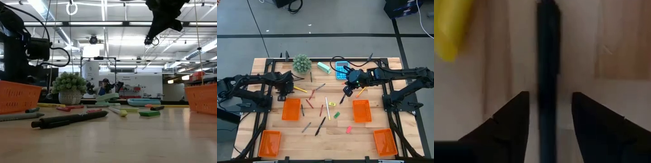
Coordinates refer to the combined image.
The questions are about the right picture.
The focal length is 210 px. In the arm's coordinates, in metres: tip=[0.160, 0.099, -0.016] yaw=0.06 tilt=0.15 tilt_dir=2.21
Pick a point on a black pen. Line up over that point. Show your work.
Black pen: at (547, 46)
Spot straight below the gripper: (555, 103)
Offset right in the picture ≈ -0.004 m
Offset up in the picture ≈ 0.030 m
Picture right, in the arm's axes = (cos(yaw), sin(yaw)) = (cos(0.06), sin(0.06)) = (0.998, 0.060)
Picture up, in the arm's axes = (-sin(yaw), cos(yaw)) = (-0.060, 0.998)
Move = offset right · picture right + offset up · picture up = -0.004 · (0.998, 0.060) + 0.030 · (-0.060, 0.998) = (-0.006, 0.030) m
Goal = tip + move = (0.160, 0.099) + (-0.006, 0.030) = (0.154, 0.129) m
Length of the move = √((-0.006)² + 0.030²) = 0.031 m
Lined up before the move (within 0.02 m)? 0.031 ≥ 0.02, so no
